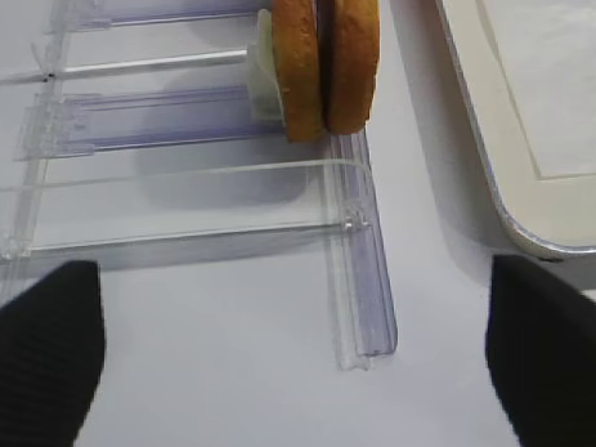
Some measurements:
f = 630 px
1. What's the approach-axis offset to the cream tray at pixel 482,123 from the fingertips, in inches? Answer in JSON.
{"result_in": 8.4}
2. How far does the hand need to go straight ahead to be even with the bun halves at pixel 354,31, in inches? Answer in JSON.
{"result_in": 6.2}
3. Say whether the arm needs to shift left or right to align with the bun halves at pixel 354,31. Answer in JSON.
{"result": "right"}
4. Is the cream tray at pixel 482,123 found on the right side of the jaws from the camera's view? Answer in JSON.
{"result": true}
